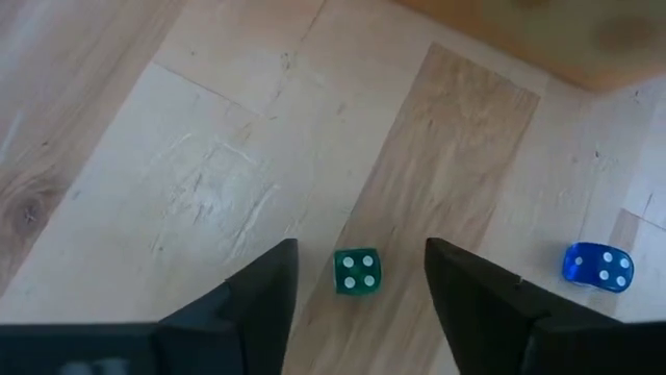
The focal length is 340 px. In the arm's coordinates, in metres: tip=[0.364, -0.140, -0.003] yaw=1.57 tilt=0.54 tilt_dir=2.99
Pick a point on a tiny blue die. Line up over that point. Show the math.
Tiny blue die: pixel (597, 267)
Where the gripper would land: (366, 249)
Offset right in the picture ≈ 0.074 m
Offset up in the picture ≈ -0.006 m
Picture right, in the arm's axes = (cos(yaw), sin(yaw)) = (cos(1.57), sin(1.57)) = (0.001, 1.000)
Picture up, in the arm's axes = (-sin(yaw), cos(yaw)) = (-1.000, 0.001)
Move = offset right × picture right + offset up × picture up = 0.074 × (0.001, 1.000) + (-0.006) × (-1.000, 0.001) = (0.006, 0.074) m
Goal = tip + move = (0.364, -0.140) + (0.006, 0.074) = (0.370, -0.066) m
Length of the move = √(0.006² + 0.074²) = 0.074 m
Lined up already (within 0.02 m)? 0.074 ≥ 0.02, so no
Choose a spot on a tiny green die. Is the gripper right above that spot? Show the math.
Tiny green die: pixel (357, 272)
Where the gripper would land: (366, 249)
Offset right in the picture ≈ -0.004 m
Offset up in the picture ≈ -0.007 m
Picture right, in the arm's axes = (cos(yaw), sin(yaw)) = (cos(1.57), sin(1.57)) = (0.001, 1.000)
Picture up, in the arm's axes = (-sin(yaw), cos(yaw)) = (-1.000, 0.001)
Move = offset right × picture right + offset up × picture up = -0.004 × (0.001, 1.000) + (-0.007) × (-1.000, 0.001) = (0.007, -0.004) m
Goal = tip + move = (0.364, -0.140) + (0.007, -0.004) = (0.371, -0.144) m
Length of the move = √(0.007² + (-0.004)²) = 0.008 m
Lined up (within 0.02 m)? 0.008 < 0.02, so yes
